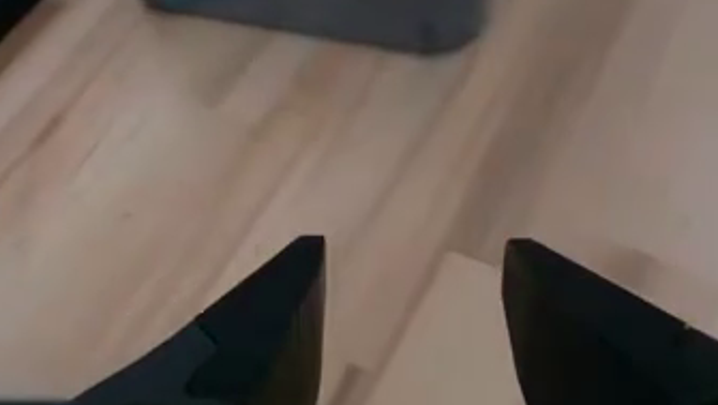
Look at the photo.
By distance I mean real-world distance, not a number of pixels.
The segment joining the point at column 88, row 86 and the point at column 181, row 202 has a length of 86 millimetres.
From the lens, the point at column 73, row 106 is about 312 millimetres away.
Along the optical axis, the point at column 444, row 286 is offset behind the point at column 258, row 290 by 156 millimetres.
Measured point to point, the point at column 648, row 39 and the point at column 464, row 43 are 75 millimetres apart.
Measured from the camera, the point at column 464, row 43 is 288 millimetres away.
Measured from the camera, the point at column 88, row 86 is 316 millimetres away.
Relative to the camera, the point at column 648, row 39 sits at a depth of 279 millimetres.
